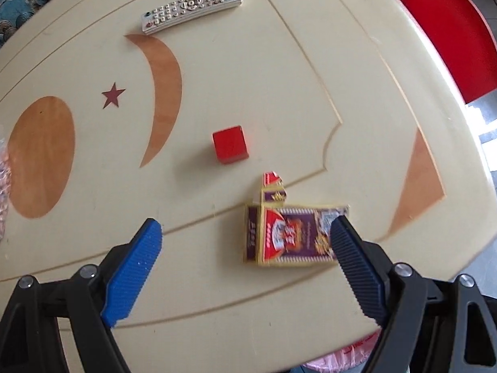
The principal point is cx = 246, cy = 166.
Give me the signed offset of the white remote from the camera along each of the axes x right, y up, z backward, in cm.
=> (-7.5, 19.6, -28.2)
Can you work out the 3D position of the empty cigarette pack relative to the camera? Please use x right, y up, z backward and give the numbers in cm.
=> (4.0, -7.3, -22.4)
